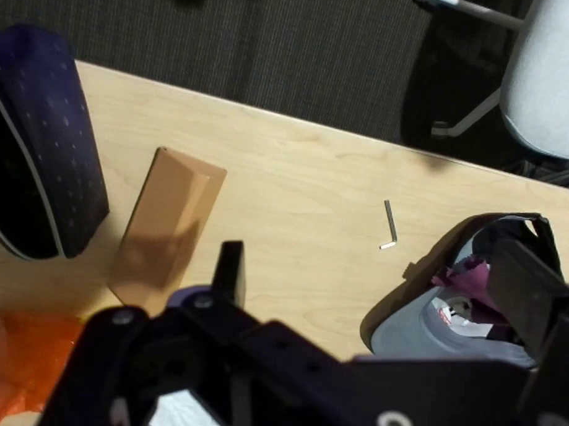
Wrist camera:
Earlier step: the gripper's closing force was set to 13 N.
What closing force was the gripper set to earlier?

The gripper's closing force was set to 13 N.

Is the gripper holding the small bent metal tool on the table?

No, the bent metal tool is lying on the table clear of the gripper.

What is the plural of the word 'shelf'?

Shelves

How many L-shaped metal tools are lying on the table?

One

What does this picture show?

A light wooden table seen from above, with a dark pouch, a brown case, a small L-shaped metal tool and a grey container on it, and part of a gripper in the foreground.

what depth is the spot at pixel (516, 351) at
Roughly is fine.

58 centimetres

